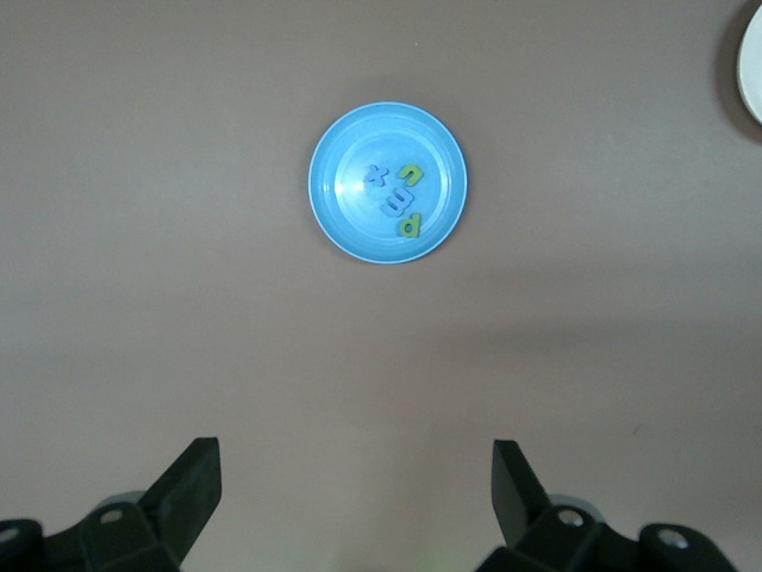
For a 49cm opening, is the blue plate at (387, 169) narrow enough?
Yes

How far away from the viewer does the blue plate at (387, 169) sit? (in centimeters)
Approximately 59.4cm.

